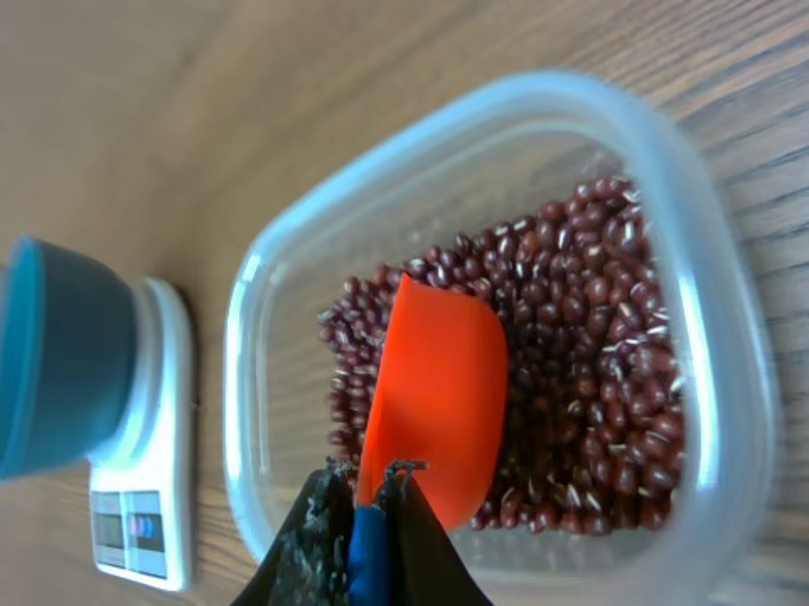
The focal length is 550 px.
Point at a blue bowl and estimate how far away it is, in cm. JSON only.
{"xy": [59, 372], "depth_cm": 32.0}
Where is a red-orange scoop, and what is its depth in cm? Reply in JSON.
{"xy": [442, 379], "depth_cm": 11.8}
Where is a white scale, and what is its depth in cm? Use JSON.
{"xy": [139, 482], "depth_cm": 38.0}
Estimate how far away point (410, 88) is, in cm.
26.2
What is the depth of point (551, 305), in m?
0.156
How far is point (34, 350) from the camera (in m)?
0.311
